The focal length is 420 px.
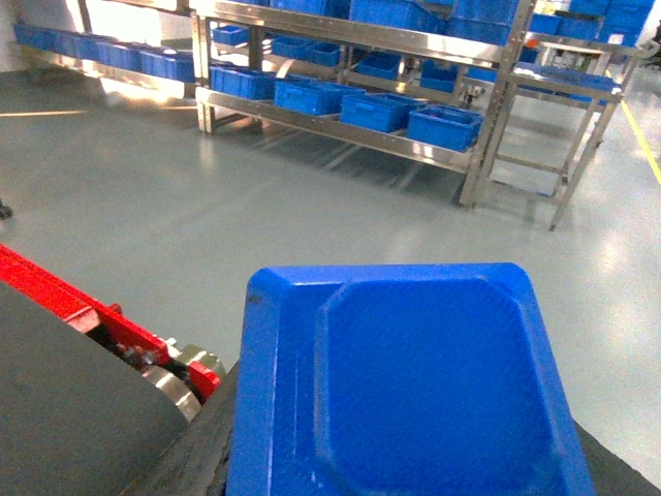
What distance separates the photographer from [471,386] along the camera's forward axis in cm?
6.4

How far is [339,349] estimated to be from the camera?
6.3 cm

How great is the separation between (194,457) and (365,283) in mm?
37

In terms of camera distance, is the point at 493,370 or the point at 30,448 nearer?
the point at 493,370

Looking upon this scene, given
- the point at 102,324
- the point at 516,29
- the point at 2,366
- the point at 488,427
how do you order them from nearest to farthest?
the point at 488,427
the point at 2,366
the point at 102,324
the point at 516,29

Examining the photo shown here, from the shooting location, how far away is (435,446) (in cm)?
6.3

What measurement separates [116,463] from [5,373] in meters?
0.139

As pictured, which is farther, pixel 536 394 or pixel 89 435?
pixel 89 435

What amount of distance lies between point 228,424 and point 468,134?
2.455 m

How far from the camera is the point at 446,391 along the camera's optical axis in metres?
0.064

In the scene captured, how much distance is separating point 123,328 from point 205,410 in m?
0.411

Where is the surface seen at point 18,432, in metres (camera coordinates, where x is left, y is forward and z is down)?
(0.251, 0.323, 0.135)

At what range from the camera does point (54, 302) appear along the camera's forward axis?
0.440 meters

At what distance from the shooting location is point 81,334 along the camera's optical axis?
40.9 cm

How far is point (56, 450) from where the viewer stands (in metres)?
0.317

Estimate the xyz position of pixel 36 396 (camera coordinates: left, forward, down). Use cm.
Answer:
(25.7, 35.1, 11.7)

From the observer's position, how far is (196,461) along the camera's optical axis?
62 mm

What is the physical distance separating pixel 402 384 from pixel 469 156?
2.432 metres

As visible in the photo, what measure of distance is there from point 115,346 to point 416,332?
453 millimetres

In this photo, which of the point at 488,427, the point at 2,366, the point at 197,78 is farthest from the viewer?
the point at 197,78

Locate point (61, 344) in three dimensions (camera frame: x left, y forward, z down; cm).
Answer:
(26.6, 39.5, 8.2)

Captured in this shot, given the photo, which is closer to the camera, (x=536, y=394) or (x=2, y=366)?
(x=536, y=394)

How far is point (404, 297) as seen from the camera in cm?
6.7
